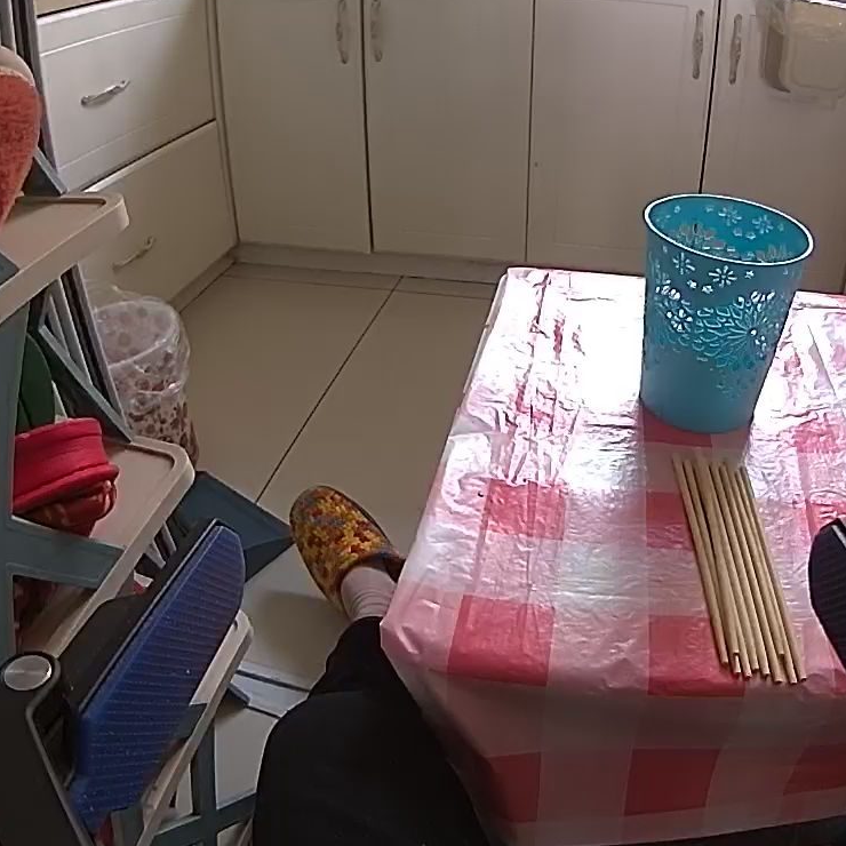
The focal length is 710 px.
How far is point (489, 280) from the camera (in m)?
1.670
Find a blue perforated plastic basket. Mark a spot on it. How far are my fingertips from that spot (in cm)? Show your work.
Where the fingertips would meet: pixel (520, 510), depth ≈ 13.1 cm
Blue perforated plastic basket: pixel (708, 354), depth ≈ 51.0 cm
Ahead = object depth - fingertip depth = 51.0 - 13.1 = 37.9 cm
Right of the fingertips ≈ 13.8 cm
Down from the fingertips ≈ -1.4 cm
Distance = sqrt(ahead^2 + right^2 + down^2) = sqrt(37.9^2 + 13.8^2 + (-1.4)^2) = 40.4 cm
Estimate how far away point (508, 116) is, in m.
1.454
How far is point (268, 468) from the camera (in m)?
1.119
